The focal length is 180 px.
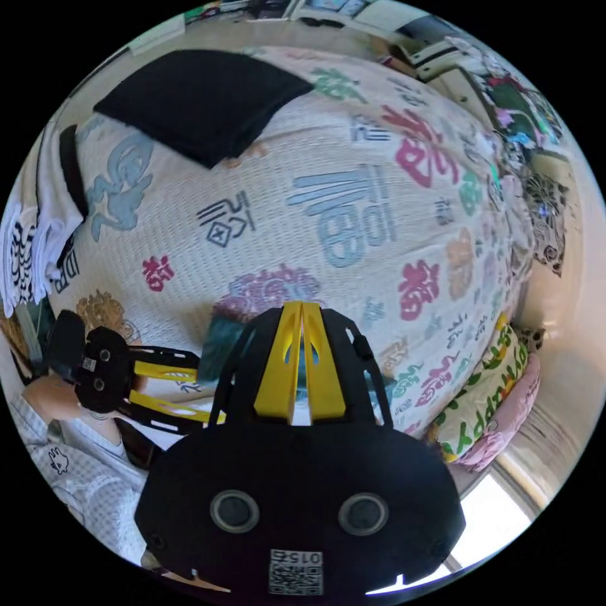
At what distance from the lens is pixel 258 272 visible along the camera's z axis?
0.27 m

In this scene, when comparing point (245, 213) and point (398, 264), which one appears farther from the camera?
point (398, 264)

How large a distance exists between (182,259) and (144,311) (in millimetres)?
123

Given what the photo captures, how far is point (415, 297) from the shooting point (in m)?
0.37

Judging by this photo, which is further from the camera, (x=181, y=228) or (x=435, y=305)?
(x=435, y=305)

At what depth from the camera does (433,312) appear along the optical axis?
16.39 inches

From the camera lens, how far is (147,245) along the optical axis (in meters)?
0.21

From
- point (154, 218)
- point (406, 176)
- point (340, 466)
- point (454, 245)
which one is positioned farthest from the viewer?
point (454, 245)

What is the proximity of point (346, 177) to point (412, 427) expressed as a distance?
3.771 ft

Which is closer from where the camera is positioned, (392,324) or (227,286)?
(227,286)

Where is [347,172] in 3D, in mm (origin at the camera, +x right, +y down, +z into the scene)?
(78, -228, 238)

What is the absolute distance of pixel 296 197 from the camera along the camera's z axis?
23.9cm

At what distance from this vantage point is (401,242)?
30.8 centimetres

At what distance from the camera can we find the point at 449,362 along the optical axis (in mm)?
574

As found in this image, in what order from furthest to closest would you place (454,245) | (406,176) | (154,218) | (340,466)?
(454,245) > (406,176) > (154,218) > (340,466)

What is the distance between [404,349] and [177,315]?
532 mm

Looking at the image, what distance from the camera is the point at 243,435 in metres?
0.05

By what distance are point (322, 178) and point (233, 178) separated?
0.447 ft

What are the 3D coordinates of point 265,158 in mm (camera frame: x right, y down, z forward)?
(-52, -225, 205)

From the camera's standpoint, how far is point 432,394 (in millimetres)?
640

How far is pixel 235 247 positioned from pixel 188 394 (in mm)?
331

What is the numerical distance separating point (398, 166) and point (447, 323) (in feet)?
1.58

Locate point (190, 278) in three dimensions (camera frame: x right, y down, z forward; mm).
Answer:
(-172, -48, 244)
